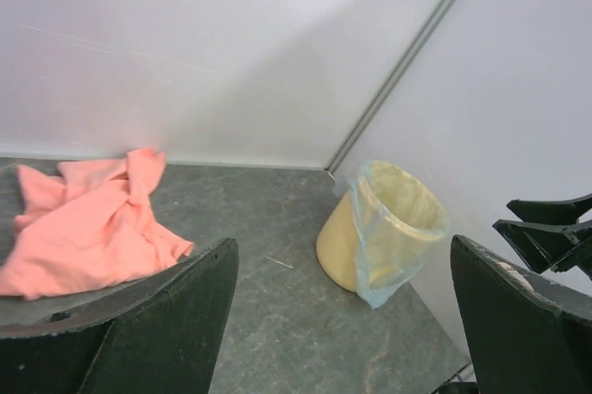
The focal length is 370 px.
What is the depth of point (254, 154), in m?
1.018
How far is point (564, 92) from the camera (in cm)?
79.3
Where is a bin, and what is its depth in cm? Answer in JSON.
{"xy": [388, 223], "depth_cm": 71.9}
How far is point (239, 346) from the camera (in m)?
0.625
